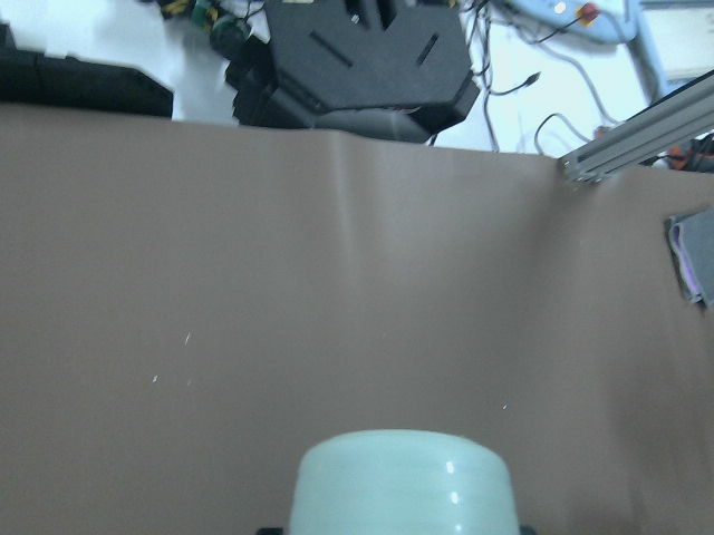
Find the distance between the spot at (635, 174) and the camera. Use mm. A rough figure will do.
687 mm
Which is nearest the camera out of the spot at (164, 96) and the spot at (643, 55)?
the spot at (164, 96)
What's nearer the camera in this picture, the spot at (602, 108) or the spot at (337, 219)?
the spot at (337, 219)
What's the distance to the spot at (640, 120) from the camera position (mm)? A rough figure will do.
578 mm
Tell me the distance between the spot at (164, 96) and the spot at (635, 174). Use mm. A rough figure will do.
586 mm
What's the depth to the spot at (353, 494) (mm)? A rough figure will do.
138 mm
Distance from the spot at (353, 494) to the spot at (602, 108) (mm)? A rough figure will do.
903 mm
Compute the norm of the vector from the spot at (337, 219) to the spot at (640, 120). Use mm. A rough figure will do.
360 mm
